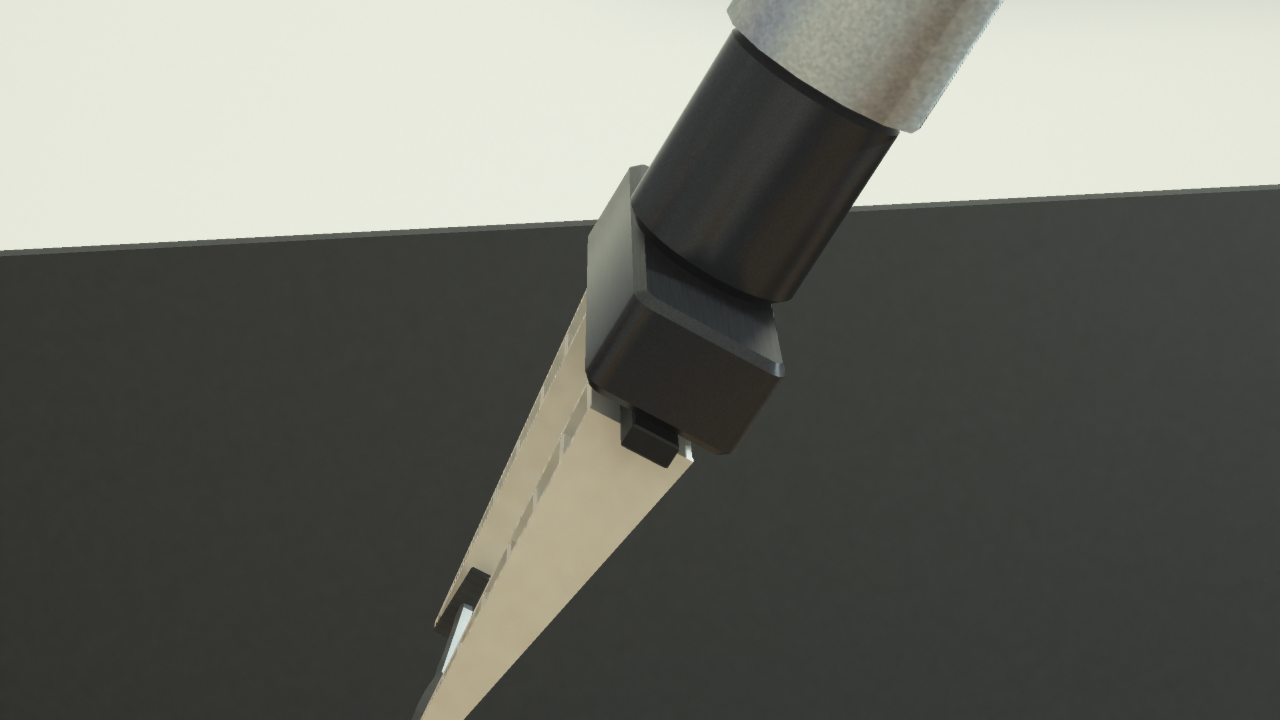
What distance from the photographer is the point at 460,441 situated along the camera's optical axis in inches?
37.52

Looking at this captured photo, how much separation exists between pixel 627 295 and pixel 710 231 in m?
0.028

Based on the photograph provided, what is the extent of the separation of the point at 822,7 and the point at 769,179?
0.040 m

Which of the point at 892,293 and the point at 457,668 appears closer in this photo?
the point at 457,668

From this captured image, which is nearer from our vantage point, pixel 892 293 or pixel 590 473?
pixel 590 473

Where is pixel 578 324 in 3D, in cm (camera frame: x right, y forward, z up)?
(-1.6, 53.6, 0.9)

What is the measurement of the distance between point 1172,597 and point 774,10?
0.689m

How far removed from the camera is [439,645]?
968 mm

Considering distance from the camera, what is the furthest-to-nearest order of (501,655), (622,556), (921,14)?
(622,556), (501,655), (921,14)

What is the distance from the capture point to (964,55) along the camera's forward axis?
46.1 centimetres

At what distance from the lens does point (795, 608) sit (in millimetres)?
1011

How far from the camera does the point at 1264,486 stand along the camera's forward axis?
106.7cm

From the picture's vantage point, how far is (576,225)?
951 mm

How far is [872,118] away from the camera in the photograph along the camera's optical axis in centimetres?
45.3

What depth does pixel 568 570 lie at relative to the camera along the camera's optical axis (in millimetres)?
482

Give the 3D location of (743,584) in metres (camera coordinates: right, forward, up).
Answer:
(0.050, 1.002, -0.108)

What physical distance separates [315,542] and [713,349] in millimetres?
531

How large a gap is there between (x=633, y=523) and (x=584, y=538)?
0.040ft

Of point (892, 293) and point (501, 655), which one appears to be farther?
point (892, 293)

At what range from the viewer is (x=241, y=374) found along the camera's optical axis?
0.922 metres

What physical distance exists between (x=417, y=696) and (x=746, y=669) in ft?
0.527

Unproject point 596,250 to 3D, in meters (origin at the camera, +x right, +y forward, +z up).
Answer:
(-0.011, 0.512, 0.027)

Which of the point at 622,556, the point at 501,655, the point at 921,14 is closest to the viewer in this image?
the point at 921,14
